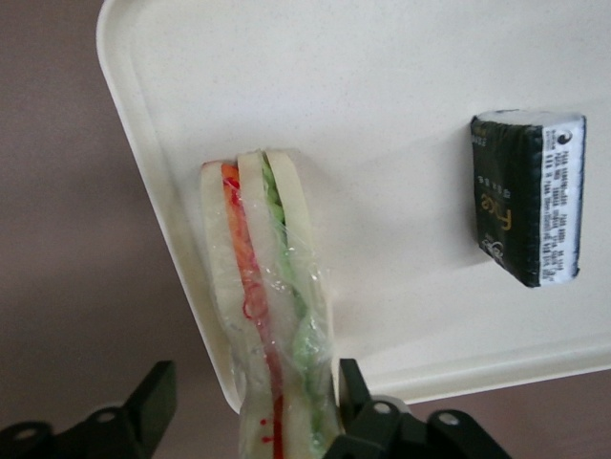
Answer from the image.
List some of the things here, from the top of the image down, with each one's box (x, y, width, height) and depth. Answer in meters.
1. white tray: [97, 0, 514, 409], 0.191 m
2. black tissue pack: [471, 110, 115, 177], 0.160 m
3. wrapped sandwich: [200, 151, 139, 308], 0.154 m

